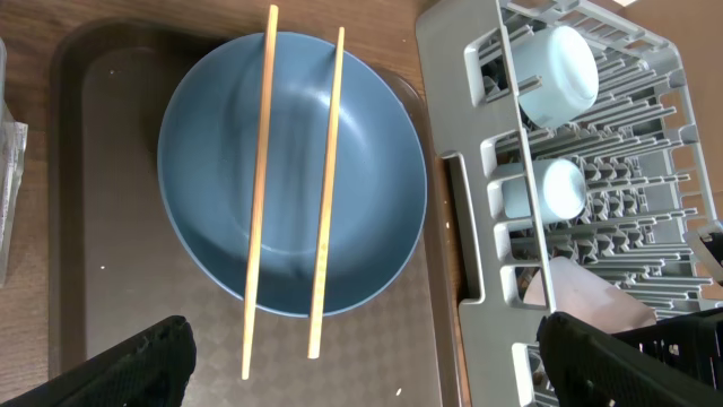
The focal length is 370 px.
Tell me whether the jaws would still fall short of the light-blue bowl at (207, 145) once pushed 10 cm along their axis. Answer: yes
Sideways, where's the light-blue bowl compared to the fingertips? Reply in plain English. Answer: Approximately 11.0 cm to the left.
